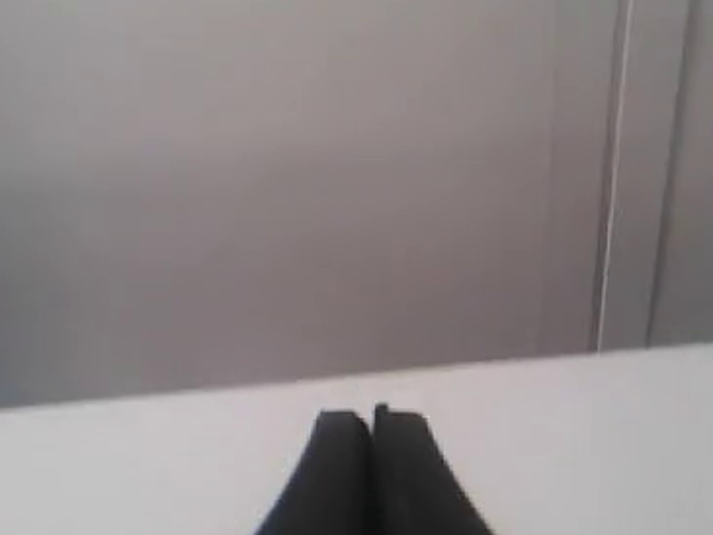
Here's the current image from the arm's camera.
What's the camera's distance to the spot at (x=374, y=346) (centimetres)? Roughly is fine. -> I'd estimate 96 centimetres.
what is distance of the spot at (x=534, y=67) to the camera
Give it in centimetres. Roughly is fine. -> Approximately 78 centimetres.
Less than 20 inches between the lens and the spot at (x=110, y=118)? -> no
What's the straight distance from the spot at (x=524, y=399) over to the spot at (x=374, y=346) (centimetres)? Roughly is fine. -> Somewhere around 45 centimetres.
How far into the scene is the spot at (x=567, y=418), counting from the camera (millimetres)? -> Maybe 501 millimetres.
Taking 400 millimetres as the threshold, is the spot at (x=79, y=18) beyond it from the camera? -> yes
